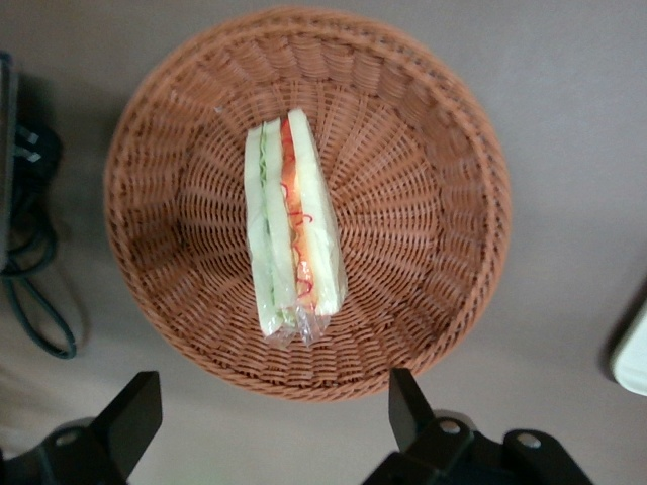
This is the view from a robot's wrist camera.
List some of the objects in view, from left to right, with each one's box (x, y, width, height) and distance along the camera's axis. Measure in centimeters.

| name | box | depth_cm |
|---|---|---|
| brown wicker basket | [105, 7, 406, 394] | 30.0 |
| wrapped sandwich | [245, 109, 102, 236] | 22.5 |

